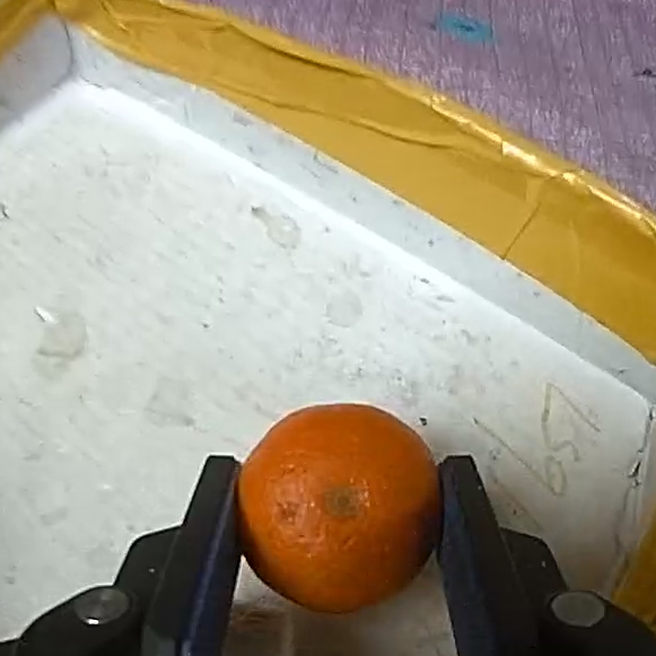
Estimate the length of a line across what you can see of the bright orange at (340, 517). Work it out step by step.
True size ≈ 3.3 cm
Edge pixels: (333, 404), (346, 610)
Size in pixels = √((346 − 333)² + (610 − 404)²) = 206 px
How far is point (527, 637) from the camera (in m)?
0.070
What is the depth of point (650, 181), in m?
0.186
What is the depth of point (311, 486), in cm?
9.9
